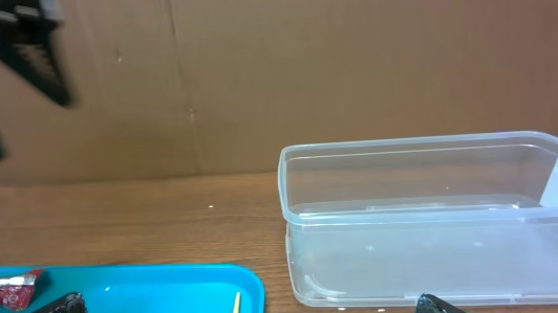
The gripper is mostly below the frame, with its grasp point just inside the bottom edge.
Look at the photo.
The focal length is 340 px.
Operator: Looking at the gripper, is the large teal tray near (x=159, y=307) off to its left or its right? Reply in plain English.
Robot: Left, judging by the image.
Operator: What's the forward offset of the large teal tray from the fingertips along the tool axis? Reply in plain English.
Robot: Approximately 0.197 meters.
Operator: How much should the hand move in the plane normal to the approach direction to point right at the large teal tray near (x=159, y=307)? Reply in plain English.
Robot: Shift 0.094 meters left and 0.189 meters down.
